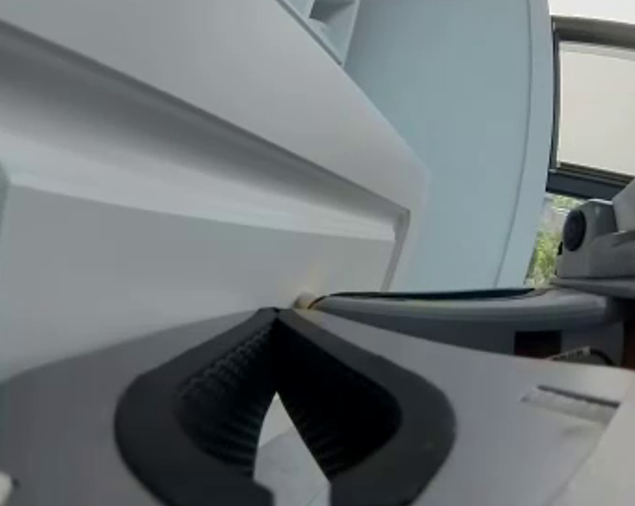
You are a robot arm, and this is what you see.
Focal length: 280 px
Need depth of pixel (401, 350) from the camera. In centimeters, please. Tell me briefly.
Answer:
Looks like 8.3cm.
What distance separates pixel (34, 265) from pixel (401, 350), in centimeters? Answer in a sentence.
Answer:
It comes to 10.8cm.
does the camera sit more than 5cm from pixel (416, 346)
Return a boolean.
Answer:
True
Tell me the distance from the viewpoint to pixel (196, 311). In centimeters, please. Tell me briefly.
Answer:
Approximately 10.6cm.
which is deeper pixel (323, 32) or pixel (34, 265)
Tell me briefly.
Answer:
Looks like pixel (323, 32).
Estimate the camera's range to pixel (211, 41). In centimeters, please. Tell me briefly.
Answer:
Depth: 7.1cm.
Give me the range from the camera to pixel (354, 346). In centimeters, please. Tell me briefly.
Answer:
Estimated at 8.6cm.
